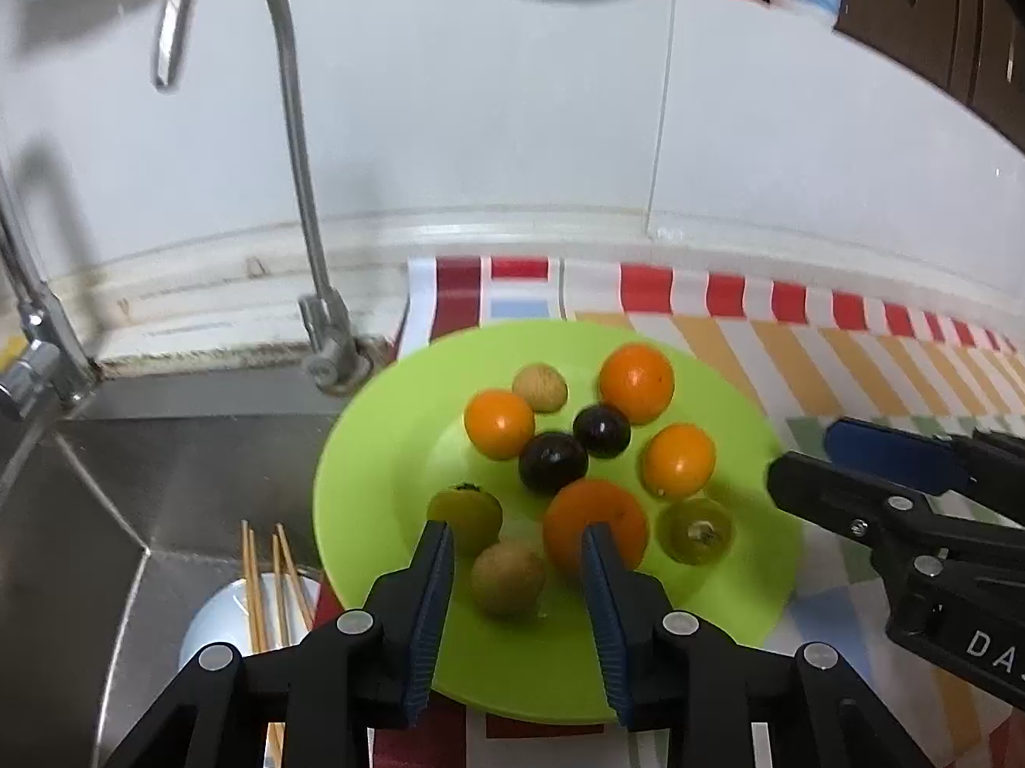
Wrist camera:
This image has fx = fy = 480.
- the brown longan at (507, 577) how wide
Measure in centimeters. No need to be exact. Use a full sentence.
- The width across the brown longan at (507, 577) works out to 3 cm.
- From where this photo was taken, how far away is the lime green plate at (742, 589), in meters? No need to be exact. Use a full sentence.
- The lime green plate at (742, 589) appears at a camera distance of 0.16 m.
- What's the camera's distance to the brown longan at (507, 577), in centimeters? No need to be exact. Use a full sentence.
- Measured from the camera, the brown longan at (507, 577) is 16 cm away.
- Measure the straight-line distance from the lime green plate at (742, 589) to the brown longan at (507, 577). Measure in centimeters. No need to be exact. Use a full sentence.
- The direct distance between the lime green plate at (742, 589) and the brown longan at (507, 577) works out to 9 cm.
